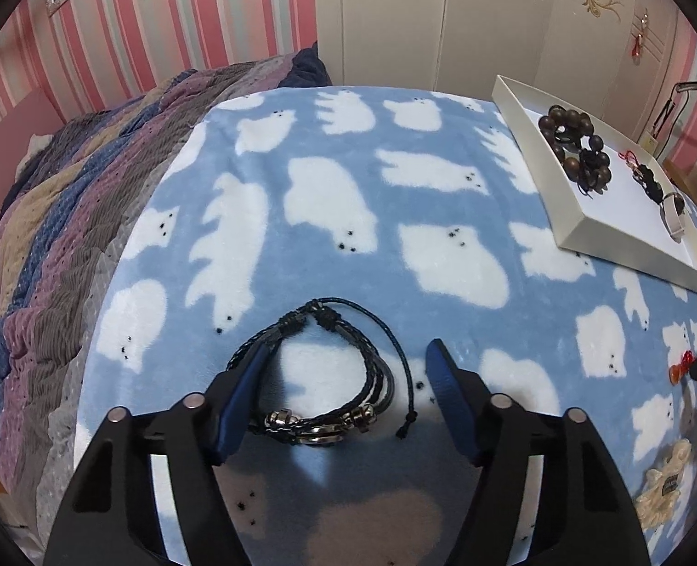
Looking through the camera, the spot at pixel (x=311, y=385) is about 4.7 inches away.
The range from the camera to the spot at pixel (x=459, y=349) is 4.9 inches.
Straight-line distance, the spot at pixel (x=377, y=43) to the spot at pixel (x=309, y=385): 39.5 inches.
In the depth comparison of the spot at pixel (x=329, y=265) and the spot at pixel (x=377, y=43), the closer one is the spot at pixel (x=329, y=265).
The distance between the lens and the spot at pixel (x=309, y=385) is 4.7 inches.
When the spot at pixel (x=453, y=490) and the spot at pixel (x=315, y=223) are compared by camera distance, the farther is the spot at pixel (x=315, y=223).
